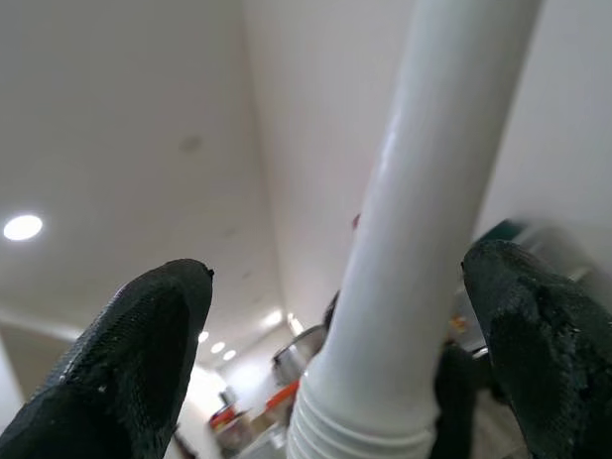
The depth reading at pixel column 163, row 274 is 8.3cm.
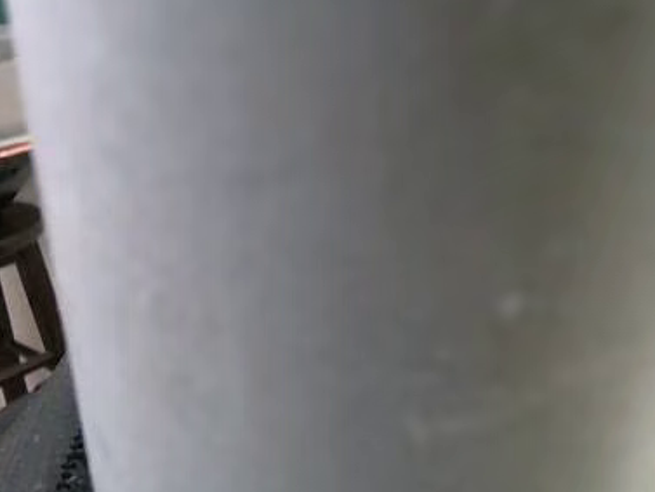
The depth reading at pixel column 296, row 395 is 5.4cm.
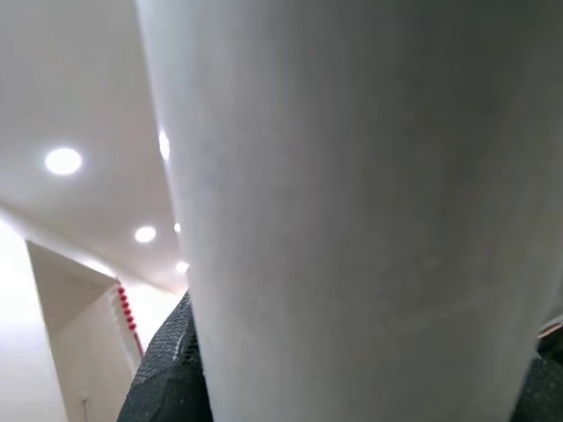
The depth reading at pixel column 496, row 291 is 5.4cm.
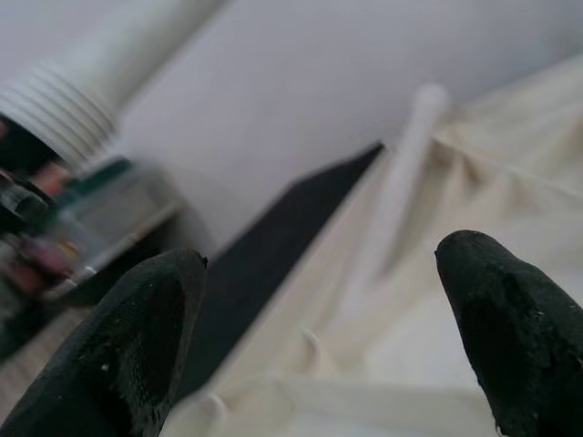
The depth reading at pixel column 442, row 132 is 39.4cm.
